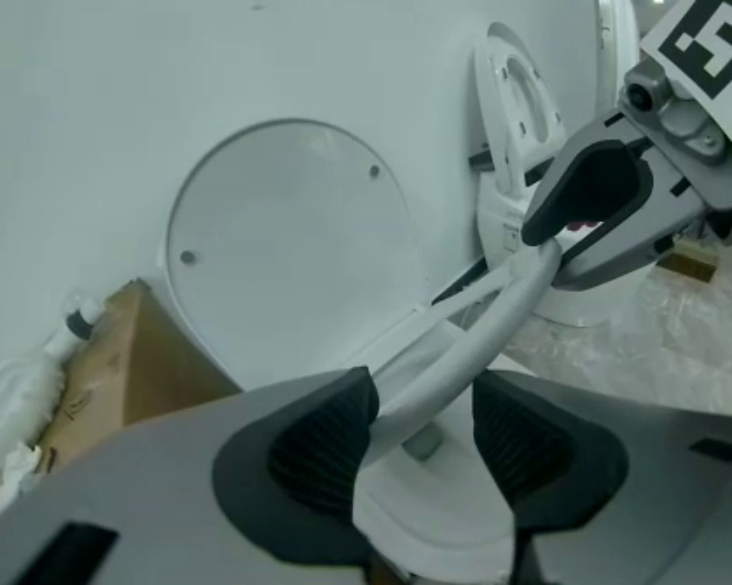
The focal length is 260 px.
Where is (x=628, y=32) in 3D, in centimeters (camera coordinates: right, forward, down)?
(369.0, 143.1, -365.6)

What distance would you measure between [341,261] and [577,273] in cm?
31.9

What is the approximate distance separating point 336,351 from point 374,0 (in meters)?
0.762

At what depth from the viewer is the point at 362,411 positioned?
95 mm

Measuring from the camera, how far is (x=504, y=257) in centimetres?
82.4

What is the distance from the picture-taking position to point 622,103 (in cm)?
8.7

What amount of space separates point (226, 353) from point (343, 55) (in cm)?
60.2

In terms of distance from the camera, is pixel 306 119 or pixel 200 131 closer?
pixel 306 119

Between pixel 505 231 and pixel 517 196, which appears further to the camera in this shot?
pixel 505 231

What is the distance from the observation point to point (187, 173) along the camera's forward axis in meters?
0.251

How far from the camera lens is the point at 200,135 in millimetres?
388

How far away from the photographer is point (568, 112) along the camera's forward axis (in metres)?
1.127

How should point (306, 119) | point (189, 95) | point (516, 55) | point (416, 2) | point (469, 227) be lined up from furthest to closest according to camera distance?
point (469, 227) → point (516, 55) → point (416, 2) → point (189, 95) → point (306, 119)

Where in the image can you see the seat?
(449, 350)

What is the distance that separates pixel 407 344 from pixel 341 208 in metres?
0.275

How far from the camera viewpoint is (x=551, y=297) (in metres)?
0.771

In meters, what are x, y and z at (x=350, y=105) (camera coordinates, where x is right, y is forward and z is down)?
(-0.050, 0.500, -0.410)

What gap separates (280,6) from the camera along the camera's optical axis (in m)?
0.323
